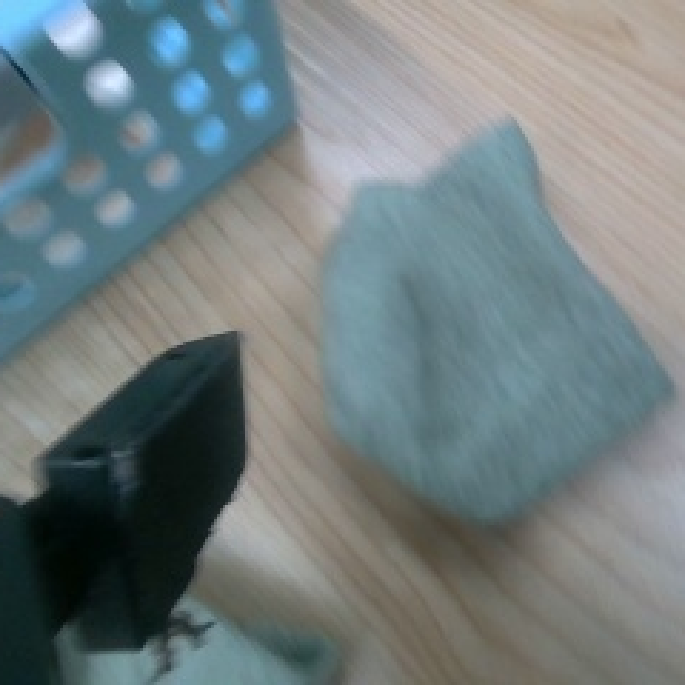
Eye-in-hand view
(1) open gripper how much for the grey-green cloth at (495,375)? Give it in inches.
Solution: 2.8
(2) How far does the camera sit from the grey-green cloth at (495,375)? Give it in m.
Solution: 0.148
